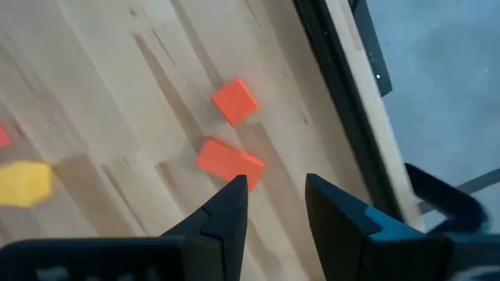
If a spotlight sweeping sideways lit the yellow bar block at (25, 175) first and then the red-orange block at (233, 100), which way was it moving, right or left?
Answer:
right
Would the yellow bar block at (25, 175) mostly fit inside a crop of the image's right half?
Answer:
no
